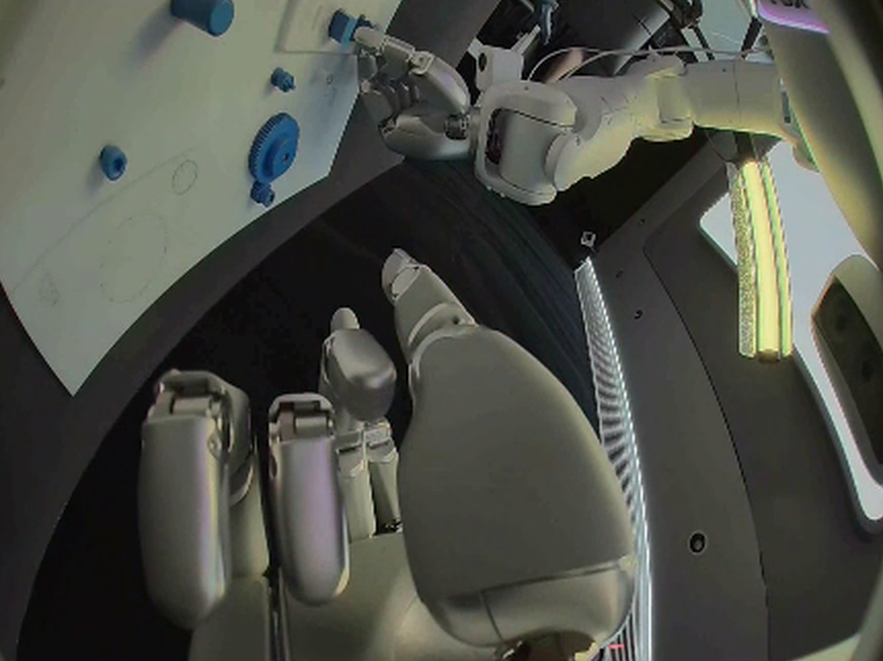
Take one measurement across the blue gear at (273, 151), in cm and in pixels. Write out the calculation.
Real span ≈ 5.8 cm
Opposite edges: (265, 184), (283, 112)
Span in the image = √((283 − 265)² + (184 − 112)²) = 74 px
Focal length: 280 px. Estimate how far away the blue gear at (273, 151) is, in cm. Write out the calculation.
Depth = focal length × real span ÷ span in the image = 280 × 5.8 ÷ 74 = 21.9 cm
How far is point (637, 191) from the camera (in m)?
1.951
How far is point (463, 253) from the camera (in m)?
1.300
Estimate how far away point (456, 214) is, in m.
1.445
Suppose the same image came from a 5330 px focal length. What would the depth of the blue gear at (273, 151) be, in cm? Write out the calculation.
Depth = focal length × real span ÷ span in the image = 5330 × 5.8 ÷ 74 = 417.8 cm
